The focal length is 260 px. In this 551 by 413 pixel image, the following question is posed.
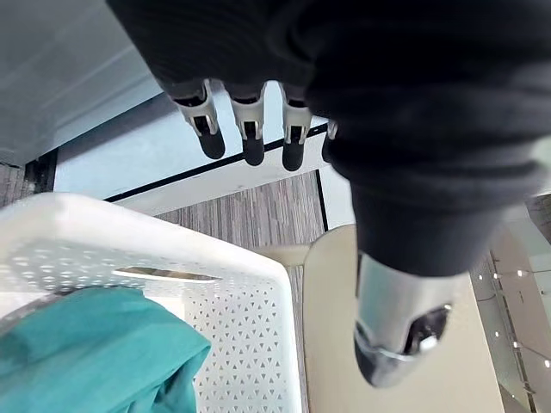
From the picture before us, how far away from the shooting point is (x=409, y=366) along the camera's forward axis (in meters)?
0.083

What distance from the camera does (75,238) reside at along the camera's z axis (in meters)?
0.107

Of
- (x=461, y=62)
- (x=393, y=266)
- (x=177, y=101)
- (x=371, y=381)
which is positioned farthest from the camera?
(x=177, y=101)

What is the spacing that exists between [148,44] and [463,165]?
0.228ft

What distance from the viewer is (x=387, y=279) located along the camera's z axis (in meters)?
0.067

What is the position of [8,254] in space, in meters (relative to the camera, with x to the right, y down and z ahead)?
(-0.113, 0.016, 0.106)

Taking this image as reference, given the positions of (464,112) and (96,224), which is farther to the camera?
(96,224)

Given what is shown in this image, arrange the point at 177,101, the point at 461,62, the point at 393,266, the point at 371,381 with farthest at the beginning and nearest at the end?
the point at 177,101
the point at 371,381
the point at 393,266
the point at 461,62

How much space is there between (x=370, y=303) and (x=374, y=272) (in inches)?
0.41

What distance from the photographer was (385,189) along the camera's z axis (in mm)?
54

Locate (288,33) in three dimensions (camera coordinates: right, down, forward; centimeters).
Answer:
(0.1, -3.2, 4.5)

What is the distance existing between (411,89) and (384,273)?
0.044m

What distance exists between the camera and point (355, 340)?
0.285 ft

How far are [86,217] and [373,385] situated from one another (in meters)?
0.129

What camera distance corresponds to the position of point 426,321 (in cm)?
6.8

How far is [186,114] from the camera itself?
135 mm

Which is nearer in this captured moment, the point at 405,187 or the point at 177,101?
the point at 405,187

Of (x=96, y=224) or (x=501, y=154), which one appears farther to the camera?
(x=96, y=224)

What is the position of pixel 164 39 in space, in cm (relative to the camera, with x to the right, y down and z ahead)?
(-2.5, -3.7, 5.5)

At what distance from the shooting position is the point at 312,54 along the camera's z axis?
0.048 meters

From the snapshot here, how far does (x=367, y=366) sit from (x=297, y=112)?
0.117 meters

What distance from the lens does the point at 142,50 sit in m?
0.062

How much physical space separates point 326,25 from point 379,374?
97 mm
